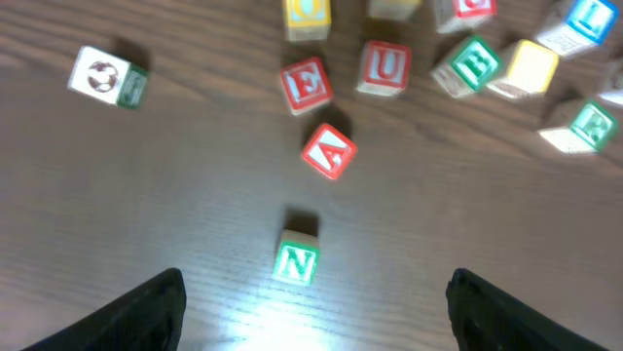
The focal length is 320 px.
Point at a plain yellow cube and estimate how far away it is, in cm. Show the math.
Location: (530, 66)
Edge pixels: (510, 99), (535, 43)
Apparent size = √((535 − 510)² + (99 − 43)²) = 61 px
Real size ≈ 4.4 cm
Depth = focal length × real size / apparent size = 320 × 4.4 / 61 = 23.1 cm
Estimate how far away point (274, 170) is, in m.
0.252
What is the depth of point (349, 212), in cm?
25.8
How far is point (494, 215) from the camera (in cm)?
26.6
